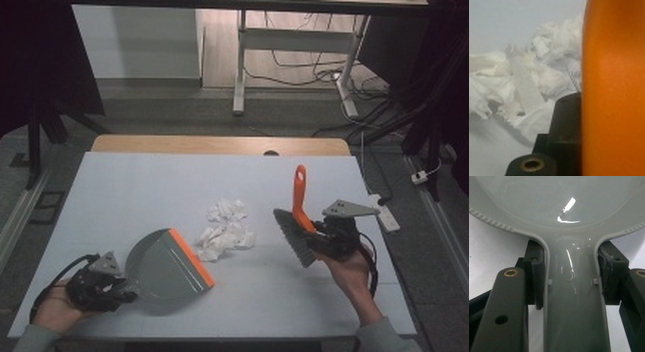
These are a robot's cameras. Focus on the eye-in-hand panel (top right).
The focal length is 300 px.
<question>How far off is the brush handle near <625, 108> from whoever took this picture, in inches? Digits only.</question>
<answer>3.0</answer>
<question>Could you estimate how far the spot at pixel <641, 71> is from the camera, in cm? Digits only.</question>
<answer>7.7</answer>
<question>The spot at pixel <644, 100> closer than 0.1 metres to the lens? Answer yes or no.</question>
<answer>yes</answer>
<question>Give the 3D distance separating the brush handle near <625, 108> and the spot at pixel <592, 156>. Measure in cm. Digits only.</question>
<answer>1.5</answer>
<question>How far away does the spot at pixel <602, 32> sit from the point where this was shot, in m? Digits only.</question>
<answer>0.083</answer>
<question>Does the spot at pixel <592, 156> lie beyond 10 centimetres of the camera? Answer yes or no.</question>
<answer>no</answer>
